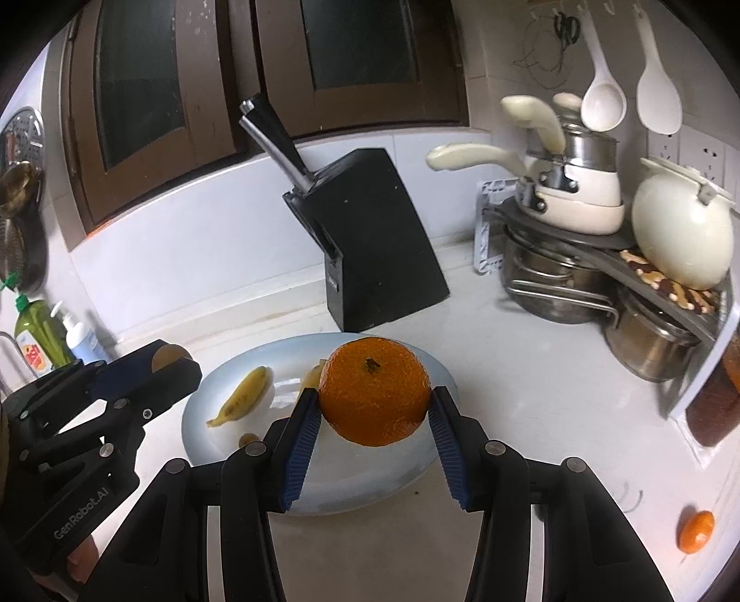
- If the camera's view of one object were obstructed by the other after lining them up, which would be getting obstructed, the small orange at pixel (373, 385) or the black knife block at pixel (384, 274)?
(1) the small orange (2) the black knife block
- 2
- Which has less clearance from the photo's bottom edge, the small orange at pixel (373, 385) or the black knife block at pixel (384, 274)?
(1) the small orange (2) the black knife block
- 1
